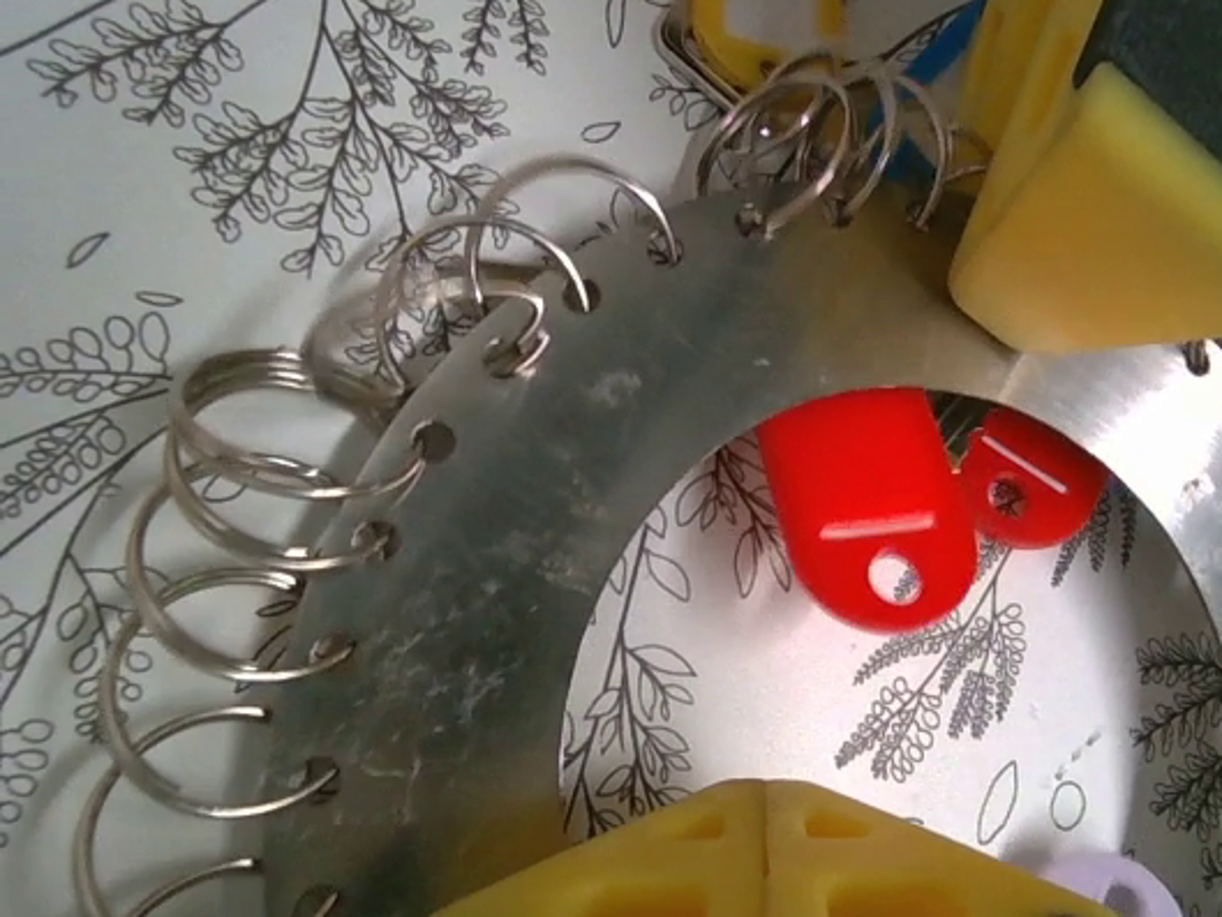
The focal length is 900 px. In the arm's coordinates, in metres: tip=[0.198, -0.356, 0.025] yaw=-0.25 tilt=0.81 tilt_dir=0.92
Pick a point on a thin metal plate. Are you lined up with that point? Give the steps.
Thin metal plate: at (440, 721)
Spot straight below the gripper: (730, 816)
Error right in the image ≈ -0.033 m
Error up in the image ≈ 0.010 m
Image right, in the arm's axes = (cos(yaw), sin(yaw)) = (cos(-0.25), sin(-0.25)) = (0.969, -0.247)
Image up, in the arm's axes = (-sin(yaw), cos(yaw)) = (0.247, 0.969)
Move = error right * image right + error up * image up = -0.033 * (0.969, -0.247) + 0.010 * (0.247, 0.969) = (-0.030, 0.018) m
Target = tip + move = (0.198, -0.356) + (-0.030, 0.018) = (0.168, -0.338) m
Distance to move = sqrt((-0.030)^2 + 0.018^2) = 0.035 m
Lined up (within 0.02 m)? 0.035 >= 0.02, so no
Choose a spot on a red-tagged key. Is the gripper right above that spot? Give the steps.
Red-tagged key: at (865, 486)
Spot straight below the gripper: (730, 816)
Error right in the image ≈ 0.010 m
Error up in the image ≈ 0.035 m
Image right, in the arm's axes = (cos(yaw), sin(yaw)) = (cos(-0.25), sin(-0.25)) = (0.969, -0.247)
Image up, in the arm's axes = (-sin(yaw), cos(yaw)) = (0.247, 0.969)
Move = error right * image right + error up * image up = 0.010 * (0.969, -0.247) + 0.035 * (0.247, 0.969) = (0.018, 0.031) m
Target = tip + move = (0.198, -0.356) + (0.018, 0.031) = (0.216, -0.325) m
Distance to move = sqrt(0.018^2 + 0.031^2) = 0.036 m
Lined up (within 0.02 m)? 0.036 >= 0.02, so no
